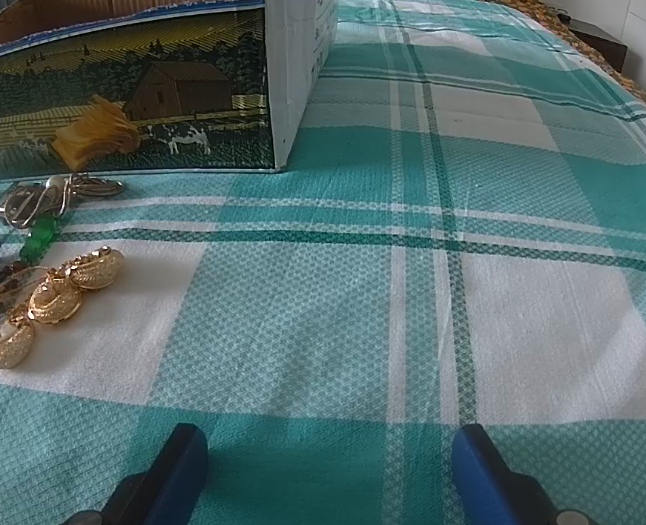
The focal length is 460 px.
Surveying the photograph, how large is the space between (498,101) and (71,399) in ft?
1.007

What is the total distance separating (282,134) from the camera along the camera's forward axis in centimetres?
20.7

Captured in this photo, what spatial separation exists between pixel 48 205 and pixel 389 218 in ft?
0.542

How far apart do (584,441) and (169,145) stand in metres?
0.213

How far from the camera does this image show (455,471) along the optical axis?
4.20 inches

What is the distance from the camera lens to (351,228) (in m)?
0.187

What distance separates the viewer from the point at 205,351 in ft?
0.466

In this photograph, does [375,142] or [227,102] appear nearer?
[227,102]

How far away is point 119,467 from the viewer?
0.366ft

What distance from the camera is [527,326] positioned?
0.487 ft

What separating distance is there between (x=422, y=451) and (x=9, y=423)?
13.3 cm

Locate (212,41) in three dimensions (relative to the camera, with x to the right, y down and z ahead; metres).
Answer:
(-0.046, -0.093, 0.172)

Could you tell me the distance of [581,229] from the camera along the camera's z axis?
7.47 inches

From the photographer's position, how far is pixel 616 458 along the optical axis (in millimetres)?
110

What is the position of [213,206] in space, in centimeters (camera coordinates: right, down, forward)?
(-4.8, -2.5, 19.8)

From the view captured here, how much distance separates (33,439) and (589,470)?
173 mm

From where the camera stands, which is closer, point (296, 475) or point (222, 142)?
point (296, 475)

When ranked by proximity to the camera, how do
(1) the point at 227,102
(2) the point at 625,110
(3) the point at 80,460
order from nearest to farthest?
(3) the point at 80,460 < (1) the point at 227,102 < (2) the point at 625,110

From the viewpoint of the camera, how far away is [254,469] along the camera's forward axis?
113mm

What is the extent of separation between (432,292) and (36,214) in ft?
0.614

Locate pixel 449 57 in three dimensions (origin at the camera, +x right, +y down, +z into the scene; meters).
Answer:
(0.108, -0.180, 0.358)

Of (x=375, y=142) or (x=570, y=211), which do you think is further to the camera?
(x=375, y=142)

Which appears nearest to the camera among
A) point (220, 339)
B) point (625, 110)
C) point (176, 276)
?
point (220, 339)
